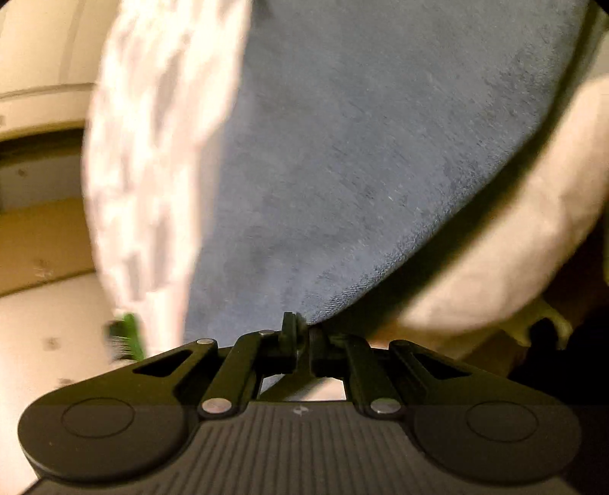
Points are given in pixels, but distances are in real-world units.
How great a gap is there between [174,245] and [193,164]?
13.8 cm

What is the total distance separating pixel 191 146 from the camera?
0.259 metres

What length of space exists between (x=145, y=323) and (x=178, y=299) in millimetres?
298

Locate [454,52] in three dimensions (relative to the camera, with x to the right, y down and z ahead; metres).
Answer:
(0.066, -0.091, 0.088)

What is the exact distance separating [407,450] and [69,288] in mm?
2354

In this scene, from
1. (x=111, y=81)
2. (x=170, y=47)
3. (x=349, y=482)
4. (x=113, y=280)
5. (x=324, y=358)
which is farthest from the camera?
(x=113, y=280)

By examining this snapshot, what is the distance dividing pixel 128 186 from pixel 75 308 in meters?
1.705

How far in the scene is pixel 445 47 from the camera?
0.090 meters

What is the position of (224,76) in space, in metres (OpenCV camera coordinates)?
(-0.073, -0.167, 0.214)

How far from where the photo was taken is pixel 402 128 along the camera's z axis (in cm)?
11.5

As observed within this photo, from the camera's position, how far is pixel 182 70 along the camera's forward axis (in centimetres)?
28.4

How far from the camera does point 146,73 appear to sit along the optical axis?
1.202ft

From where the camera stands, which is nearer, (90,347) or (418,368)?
(418,368)

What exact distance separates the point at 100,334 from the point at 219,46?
6.591ft

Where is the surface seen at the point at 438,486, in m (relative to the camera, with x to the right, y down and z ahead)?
(0.022, 0.038, 0.032)

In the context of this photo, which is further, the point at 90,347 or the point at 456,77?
the point at 90,347

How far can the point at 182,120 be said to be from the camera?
0.282m

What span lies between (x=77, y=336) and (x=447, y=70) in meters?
2.179

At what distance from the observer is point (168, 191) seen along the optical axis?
32.8 centimetres

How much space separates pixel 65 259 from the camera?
1.594 meters

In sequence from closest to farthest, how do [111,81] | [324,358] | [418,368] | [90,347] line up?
[418,368], [324,358], [111,81], [90,347]

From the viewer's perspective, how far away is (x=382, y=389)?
6.3cm

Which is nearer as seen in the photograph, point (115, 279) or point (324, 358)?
point (324, 358)
